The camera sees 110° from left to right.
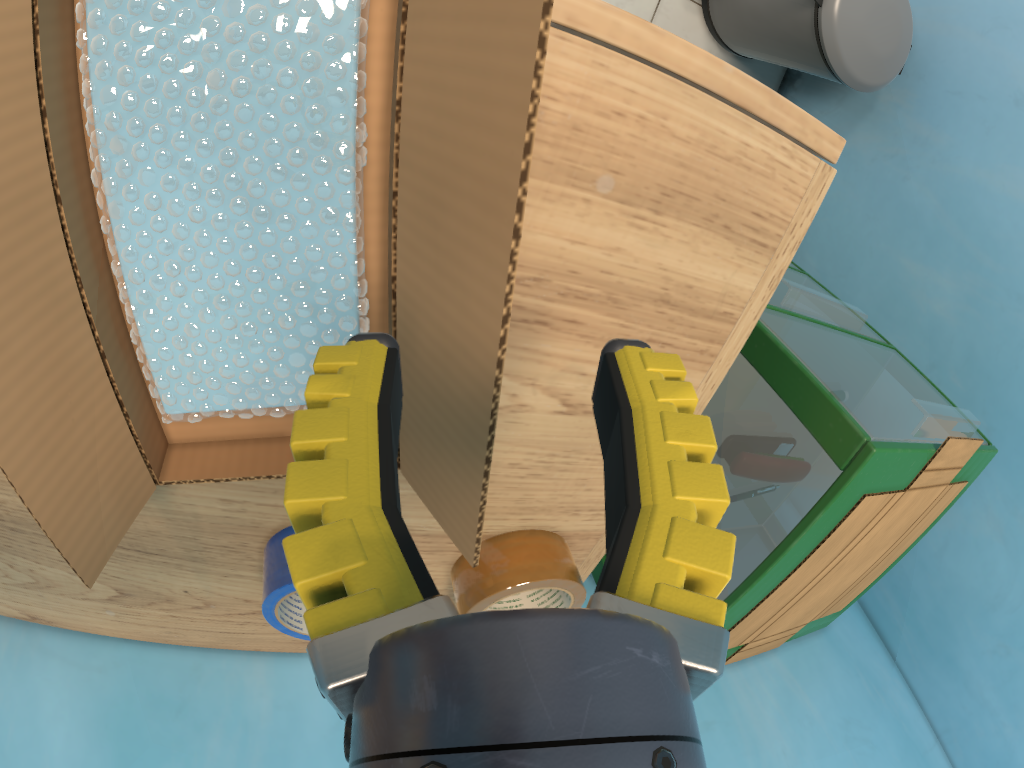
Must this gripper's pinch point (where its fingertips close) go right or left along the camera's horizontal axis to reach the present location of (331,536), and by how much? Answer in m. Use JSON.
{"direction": "left", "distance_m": 0.026}

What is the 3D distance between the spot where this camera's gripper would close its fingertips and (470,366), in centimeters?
5.7

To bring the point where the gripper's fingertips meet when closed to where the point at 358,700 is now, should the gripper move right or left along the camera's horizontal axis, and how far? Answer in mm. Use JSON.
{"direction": "left", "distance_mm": 18}

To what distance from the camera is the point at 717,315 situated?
12.15 inches

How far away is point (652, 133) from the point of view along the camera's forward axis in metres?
0.226

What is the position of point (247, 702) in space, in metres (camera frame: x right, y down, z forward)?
(-0.248, 0.298, 0.393)

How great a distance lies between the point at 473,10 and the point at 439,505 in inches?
7.94

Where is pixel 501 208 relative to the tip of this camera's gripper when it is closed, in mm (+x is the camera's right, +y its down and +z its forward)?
(-1, -53, 15)

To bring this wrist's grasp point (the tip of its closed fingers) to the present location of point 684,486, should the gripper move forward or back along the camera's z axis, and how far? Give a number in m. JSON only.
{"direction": "back", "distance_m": 0.031}

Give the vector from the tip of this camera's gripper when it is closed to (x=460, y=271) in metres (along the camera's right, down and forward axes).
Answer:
(-0.014, -0.041, 0.042)

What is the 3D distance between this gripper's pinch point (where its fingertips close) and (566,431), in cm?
22.1

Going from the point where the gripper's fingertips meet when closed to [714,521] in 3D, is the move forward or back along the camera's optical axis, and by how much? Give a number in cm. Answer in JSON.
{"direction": "back", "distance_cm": 2.9}

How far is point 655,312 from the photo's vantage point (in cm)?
29.5

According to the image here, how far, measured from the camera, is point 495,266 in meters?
0.148

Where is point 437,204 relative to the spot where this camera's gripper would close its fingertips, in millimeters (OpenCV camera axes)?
(-22, -63, 41)

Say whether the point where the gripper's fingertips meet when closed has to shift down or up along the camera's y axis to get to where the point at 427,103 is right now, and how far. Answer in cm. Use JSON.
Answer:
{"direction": "up", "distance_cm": 9.4}

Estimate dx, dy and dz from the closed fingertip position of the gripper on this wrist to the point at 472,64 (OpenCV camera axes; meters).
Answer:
(-0.008, -0.093, 0.004)

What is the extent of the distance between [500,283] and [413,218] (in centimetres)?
5.3

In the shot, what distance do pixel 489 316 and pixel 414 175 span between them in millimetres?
59

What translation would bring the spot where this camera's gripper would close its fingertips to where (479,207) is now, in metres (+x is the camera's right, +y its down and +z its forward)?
(-0.007, -0.056, 0.023)
